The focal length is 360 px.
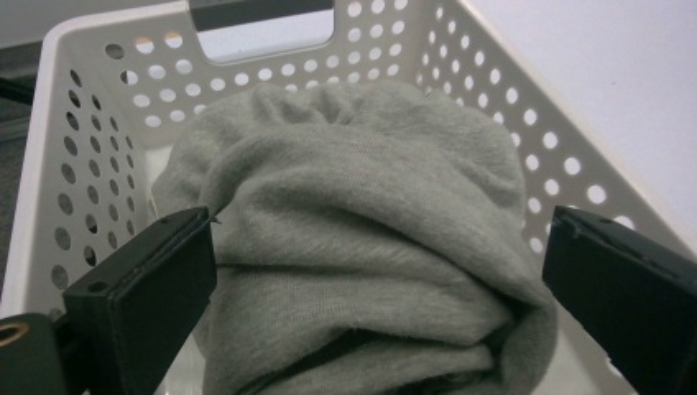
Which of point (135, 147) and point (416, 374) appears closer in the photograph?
point (416, 374)

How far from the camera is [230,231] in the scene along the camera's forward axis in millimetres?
90

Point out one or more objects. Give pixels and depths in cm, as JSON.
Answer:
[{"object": "bunched grey cloth", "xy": [354, 239], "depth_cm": 9.3}]

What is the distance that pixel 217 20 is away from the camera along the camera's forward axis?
19.1 centimetres

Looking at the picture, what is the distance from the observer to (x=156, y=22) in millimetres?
183

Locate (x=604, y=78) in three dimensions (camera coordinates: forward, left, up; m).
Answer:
(0.289, -0.209, 0.098)

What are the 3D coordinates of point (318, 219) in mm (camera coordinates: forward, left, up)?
(96, 8, -6)

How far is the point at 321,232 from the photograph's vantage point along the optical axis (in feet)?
0.309

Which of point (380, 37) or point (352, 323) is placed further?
point (380, 37)

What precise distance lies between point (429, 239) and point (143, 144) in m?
0.214

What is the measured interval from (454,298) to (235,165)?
68mm

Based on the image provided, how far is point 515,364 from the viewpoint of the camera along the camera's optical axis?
0.082 metres

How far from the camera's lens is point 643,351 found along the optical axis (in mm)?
66

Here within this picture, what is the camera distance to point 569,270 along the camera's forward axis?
0.082 meters

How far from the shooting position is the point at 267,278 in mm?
85

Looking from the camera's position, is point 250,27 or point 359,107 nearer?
point 359,107

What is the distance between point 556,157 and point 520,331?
0.104 meters

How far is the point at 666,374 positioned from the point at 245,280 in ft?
0.282
